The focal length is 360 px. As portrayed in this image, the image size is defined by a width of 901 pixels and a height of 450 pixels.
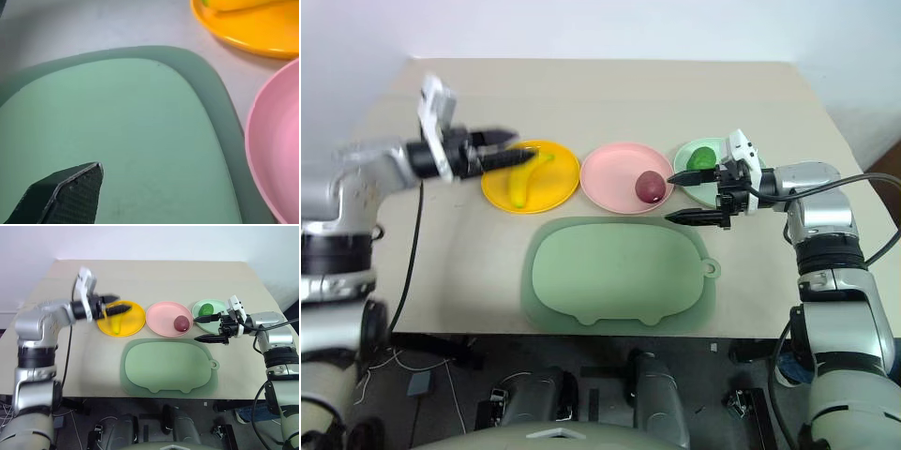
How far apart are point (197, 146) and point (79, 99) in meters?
0.113

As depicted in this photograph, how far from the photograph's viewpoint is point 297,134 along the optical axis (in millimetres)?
241

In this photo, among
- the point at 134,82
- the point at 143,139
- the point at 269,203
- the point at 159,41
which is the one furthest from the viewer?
the point at 159,41

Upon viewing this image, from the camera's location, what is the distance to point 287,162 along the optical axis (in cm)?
22.4

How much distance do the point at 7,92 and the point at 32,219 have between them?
28.8cm

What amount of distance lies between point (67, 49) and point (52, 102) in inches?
3.54

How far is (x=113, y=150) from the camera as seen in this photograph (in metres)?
0.261

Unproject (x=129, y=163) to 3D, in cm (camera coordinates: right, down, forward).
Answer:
(-1.3, 3.6, 24.8)

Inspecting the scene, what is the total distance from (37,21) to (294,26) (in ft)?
0.925

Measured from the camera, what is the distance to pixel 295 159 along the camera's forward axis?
0.225 meters

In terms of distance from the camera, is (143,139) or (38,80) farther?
(38,80)

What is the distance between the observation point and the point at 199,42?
1.143ft

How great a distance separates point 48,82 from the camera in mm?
331

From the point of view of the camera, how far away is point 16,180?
255 millimetres

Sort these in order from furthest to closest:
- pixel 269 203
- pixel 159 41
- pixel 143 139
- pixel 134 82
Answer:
pixel 159 41 → pixel 134 82 → pixel 143 139 → pixel 269 203

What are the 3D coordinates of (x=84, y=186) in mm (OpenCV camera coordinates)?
(-16, 18, 89)

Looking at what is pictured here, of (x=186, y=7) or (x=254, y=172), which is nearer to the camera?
(x=254, y=172)

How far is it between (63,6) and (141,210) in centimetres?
31.4

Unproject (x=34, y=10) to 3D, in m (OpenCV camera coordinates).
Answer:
(-0.135, -0.119, 0.461)

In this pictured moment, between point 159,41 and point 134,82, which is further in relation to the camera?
point 159,41

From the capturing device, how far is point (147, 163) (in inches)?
9.66

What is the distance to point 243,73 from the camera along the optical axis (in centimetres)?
30.4

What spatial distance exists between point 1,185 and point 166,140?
0.384ft
